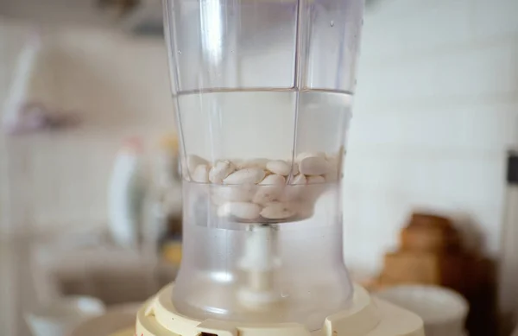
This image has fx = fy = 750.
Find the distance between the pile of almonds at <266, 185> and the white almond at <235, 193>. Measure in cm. Roughly 2.0 centimeters
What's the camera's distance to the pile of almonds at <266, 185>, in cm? Roughly 44.1 centimeters
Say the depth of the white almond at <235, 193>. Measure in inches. Roughly 17.5 inches
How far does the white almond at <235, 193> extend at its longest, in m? Roughly 0.025 meters
